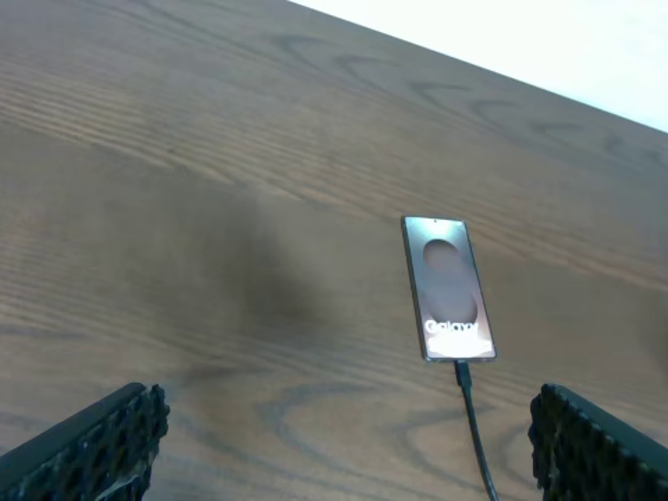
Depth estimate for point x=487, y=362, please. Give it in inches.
17.4 inches
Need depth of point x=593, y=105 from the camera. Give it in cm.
74.1 centimetres
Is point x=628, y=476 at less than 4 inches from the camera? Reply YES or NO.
YES
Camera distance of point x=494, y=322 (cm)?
46.9 centimetres
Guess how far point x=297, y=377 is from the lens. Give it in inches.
15.1 inches
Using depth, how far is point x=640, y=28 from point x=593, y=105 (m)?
0.136 metres
